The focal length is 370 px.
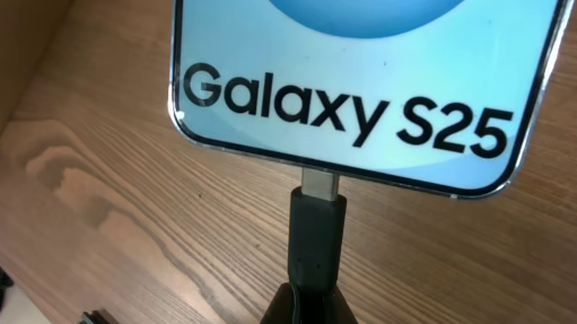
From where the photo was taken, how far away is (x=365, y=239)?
0.362m

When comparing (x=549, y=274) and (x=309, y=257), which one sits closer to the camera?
(x=309, y=257)

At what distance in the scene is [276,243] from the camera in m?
0.402

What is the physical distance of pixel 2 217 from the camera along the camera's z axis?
628 millimetres

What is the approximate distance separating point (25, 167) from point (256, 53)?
709 millimetres

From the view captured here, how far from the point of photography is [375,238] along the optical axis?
1.174 ft

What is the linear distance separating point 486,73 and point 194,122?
0.190 feet

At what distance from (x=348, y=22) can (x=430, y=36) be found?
1.5 cm

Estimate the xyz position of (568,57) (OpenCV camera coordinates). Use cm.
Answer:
(26.0, -9.8, 32.3)

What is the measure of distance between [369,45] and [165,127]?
19.19 inches

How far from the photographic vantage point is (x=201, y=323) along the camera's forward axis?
1.367 feet

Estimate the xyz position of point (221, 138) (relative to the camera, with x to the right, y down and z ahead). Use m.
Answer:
(-0.014, -0.005, 0.079)

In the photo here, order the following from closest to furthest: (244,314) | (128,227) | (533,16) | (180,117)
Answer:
(533,16), (180,117), (244,314), (128,227)

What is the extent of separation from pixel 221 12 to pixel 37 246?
638 mm

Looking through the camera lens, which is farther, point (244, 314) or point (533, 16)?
point (244, 314)

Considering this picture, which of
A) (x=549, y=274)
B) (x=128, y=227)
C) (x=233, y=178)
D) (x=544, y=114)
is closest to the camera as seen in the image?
(x=549, y=274)

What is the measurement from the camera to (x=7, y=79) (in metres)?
0.665

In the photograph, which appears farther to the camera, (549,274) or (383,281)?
(383,281)

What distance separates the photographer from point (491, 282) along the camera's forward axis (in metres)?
0.305

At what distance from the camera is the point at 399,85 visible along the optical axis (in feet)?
0.219

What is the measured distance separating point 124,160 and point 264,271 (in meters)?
0.275

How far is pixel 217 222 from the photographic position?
0.441m

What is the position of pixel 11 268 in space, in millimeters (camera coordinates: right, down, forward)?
(-426, 164, 586)
